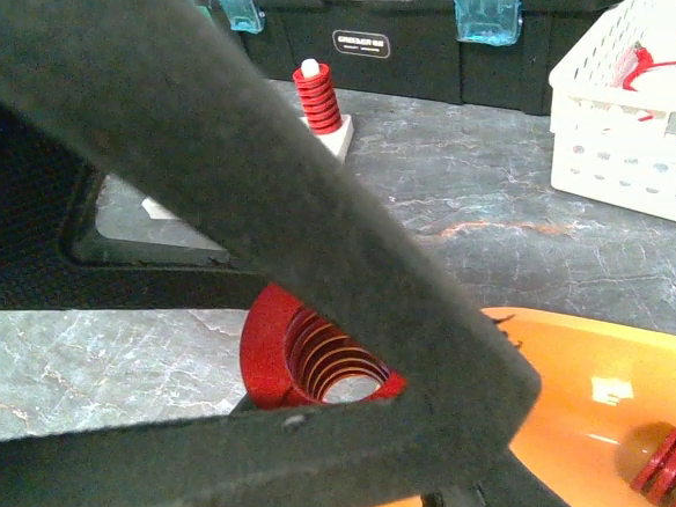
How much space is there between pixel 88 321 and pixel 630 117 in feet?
1.16

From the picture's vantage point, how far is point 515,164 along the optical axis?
12.80 inches

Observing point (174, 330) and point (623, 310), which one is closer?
point (623, 310)

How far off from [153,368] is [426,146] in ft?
0.85

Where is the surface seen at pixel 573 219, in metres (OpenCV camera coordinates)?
(0.148, -0.021, 0.280)

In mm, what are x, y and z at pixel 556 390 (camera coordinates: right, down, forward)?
(90, 56, 184)

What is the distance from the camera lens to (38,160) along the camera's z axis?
67mm

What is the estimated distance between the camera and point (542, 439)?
0.20m

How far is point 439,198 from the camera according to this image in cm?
31.9

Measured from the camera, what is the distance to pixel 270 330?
78 millimetres

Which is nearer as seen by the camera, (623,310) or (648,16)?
(623,310)

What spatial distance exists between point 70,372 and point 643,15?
487mm

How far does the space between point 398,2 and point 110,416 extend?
13.64 inches

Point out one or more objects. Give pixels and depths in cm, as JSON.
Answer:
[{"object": "post", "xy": [310, 68], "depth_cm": 34.7}]

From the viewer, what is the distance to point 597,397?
176mm

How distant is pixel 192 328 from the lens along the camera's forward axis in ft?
0.94

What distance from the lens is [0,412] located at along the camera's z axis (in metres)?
0.27

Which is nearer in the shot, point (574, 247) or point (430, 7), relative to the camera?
point (574, 247)
